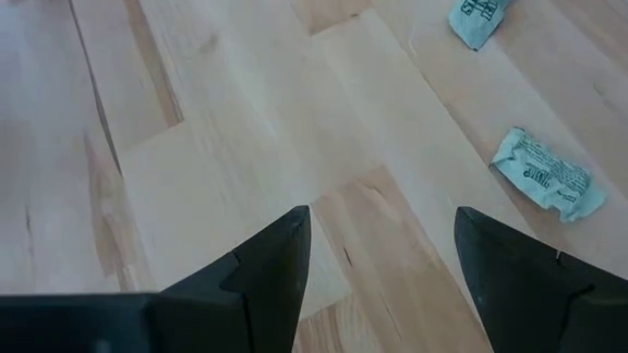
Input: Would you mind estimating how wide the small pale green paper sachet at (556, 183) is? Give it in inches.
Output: ~0.9 inches
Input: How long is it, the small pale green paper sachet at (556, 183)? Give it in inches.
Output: ~2.0 inches
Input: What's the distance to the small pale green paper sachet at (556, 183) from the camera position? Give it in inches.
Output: ~6.4 inches
